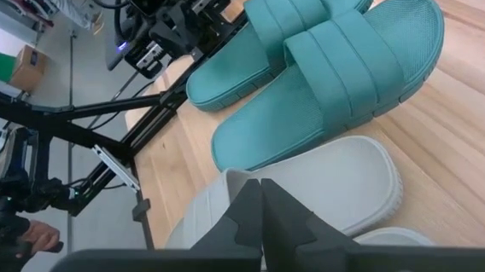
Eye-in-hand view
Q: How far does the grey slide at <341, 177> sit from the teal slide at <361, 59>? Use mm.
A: around 101 millimeters
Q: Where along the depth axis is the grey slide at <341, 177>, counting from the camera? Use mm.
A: around 228 millimeters
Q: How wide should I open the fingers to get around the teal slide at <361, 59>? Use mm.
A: around 101 millimeters
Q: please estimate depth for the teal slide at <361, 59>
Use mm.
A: around 233 millimeters
